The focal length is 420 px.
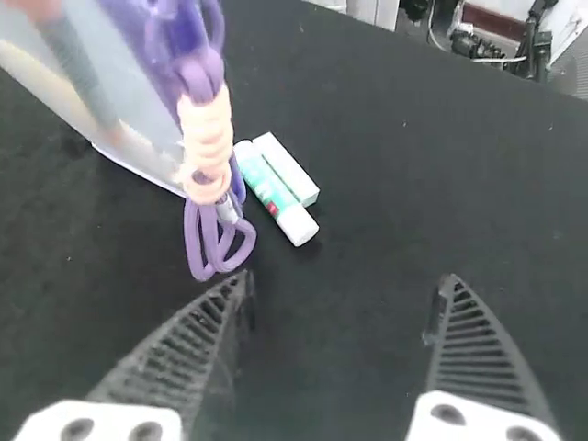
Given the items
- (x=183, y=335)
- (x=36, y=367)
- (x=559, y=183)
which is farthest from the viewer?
(x=559, y=183)

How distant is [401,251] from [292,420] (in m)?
0.127

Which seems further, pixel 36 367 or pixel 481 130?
pixel 481 130

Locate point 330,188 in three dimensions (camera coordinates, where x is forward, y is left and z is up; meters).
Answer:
(0.299, -0.030, 0.020)

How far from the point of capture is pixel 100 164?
0.286 meters

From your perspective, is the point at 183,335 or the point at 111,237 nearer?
the point at 183,335

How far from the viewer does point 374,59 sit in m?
0.359

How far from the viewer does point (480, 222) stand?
11.73 inches

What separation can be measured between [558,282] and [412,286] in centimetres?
10.3

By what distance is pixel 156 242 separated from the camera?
0.266 m

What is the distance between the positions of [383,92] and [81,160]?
0.235 m

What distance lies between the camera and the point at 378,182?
30.4cm

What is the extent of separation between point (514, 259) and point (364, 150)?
129 mm

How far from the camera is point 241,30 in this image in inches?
14.15

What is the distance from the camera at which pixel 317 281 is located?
26.6 centimetres

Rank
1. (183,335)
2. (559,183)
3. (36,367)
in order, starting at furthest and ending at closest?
(559,183)
(36,367)
(183,335)

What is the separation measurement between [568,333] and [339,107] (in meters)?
0.224

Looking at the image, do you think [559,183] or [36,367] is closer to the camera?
[36,367]

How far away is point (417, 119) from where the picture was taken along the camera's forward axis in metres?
0.332

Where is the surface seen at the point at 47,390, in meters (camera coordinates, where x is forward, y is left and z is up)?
(0.222, 0.129, -0.092)

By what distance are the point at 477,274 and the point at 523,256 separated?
38 millimetres

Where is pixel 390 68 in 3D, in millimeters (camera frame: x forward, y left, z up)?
(356, -87, 126)

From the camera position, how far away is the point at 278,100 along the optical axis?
328mm
